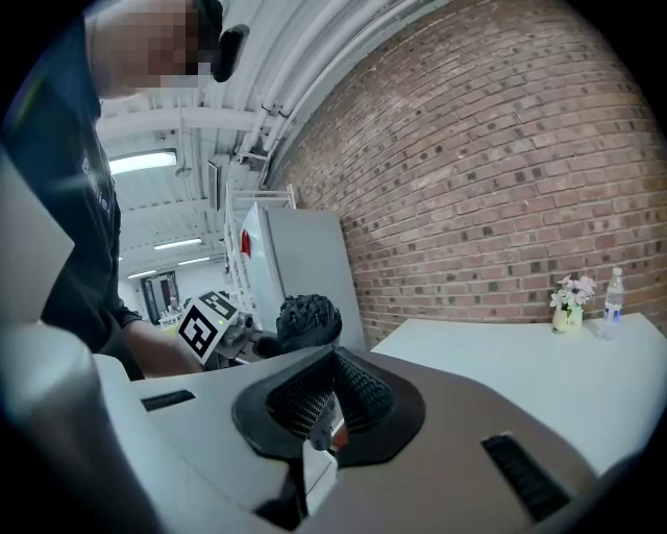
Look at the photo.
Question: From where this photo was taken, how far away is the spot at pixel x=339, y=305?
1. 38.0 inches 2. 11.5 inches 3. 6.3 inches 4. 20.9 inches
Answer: 1.

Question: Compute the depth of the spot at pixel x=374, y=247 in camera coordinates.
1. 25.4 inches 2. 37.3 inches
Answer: 2.

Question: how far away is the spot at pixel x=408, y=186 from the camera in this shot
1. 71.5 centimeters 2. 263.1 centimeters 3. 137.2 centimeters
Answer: 1.

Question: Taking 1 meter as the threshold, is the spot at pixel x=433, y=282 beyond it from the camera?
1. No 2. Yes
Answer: 1.

